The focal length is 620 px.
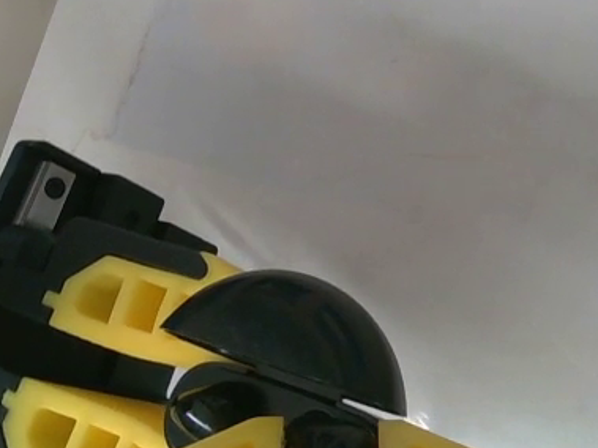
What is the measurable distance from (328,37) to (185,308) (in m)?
0.220

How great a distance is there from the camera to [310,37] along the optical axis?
0.310 m

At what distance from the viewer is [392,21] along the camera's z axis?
27.1 cm

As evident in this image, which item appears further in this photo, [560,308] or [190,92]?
[190,92]

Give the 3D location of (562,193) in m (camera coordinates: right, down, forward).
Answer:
(0.088, -0.010, 0.203)

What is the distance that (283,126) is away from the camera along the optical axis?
0.312 metres

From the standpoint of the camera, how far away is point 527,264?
0.208m

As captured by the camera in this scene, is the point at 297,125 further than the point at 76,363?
Yes

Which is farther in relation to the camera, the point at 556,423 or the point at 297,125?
the point at 297,125

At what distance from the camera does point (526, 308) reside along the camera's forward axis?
0.674ft

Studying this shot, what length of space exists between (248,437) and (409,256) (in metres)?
0.170

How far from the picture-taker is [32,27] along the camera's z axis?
0.640m

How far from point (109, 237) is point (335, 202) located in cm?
14.7

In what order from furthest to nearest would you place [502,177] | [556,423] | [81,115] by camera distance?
[81,115], [502,177], [556,423]

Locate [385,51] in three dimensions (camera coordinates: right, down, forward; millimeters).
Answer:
(38, -76, 271)

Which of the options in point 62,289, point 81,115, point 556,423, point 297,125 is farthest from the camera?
point 81,115

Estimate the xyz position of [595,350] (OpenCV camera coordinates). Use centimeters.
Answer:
(9.2, 3.9, 18.7)

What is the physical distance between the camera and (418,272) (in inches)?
9.42

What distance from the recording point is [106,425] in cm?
13.1

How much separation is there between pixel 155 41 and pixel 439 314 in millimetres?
291

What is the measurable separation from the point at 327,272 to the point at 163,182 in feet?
0.510

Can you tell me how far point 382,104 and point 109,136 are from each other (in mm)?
250

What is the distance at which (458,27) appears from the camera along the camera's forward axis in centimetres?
24.5
